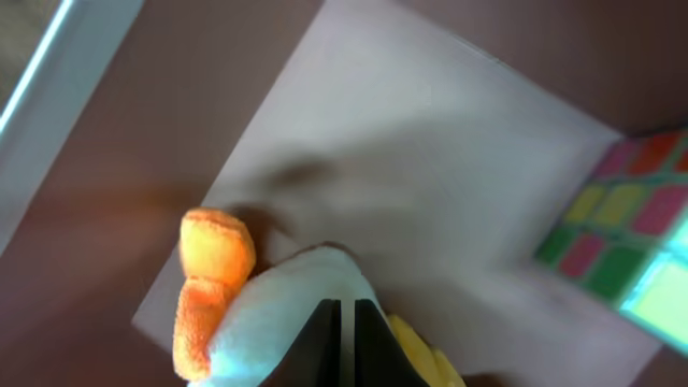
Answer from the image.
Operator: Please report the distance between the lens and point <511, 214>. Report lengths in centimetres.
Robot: about 14.2 cm
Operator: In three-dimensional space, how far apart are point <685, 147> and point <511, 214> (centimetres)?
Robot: about 5.6 cm
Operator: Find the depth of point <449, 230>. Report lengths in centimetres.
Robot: about 14.6 cm
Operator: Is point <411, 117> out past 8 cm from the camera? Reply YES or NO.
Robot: YES
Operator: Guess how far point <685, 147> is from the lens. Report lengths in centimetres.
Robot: about 9.8 cm
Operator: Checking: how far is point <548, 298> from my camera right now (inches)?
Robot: about 5.5 in
